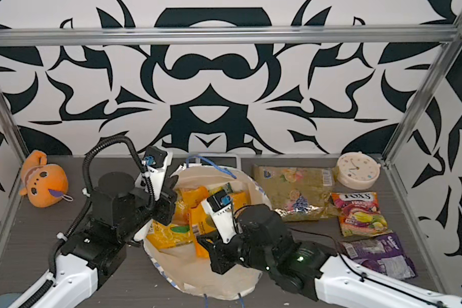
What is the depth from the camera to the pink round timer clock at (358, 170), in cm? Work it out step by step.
Edges: (337, 163), (378, 178)
Actual span ≈ 12.5 cm
Span in pixels = √((378 - 337)² + (178 - 163)²) = 44 px
Focal length ≈ 380 px
Distance from the camera = focal length × actual span / span in pixels = 380 × 12.5 / 44 = 108.0 cm
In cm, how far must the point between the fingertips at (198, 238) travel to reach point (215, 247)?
11.3
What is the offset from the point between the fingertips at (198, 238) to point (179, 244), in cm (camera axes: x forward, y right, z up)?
20.1, -4.7, -3.7
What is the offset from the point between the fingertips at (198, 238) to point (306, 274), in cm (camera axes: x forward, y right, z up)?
-23.5, 15.5, -2.7
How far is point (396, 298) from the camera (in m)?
0.496
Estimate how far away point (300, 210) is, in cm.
103.4
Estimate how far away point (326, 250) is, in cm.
59.3
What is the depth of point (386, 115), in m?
1.157
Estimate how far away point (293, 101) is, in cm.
113.9
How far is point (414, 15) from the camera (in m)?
0.938
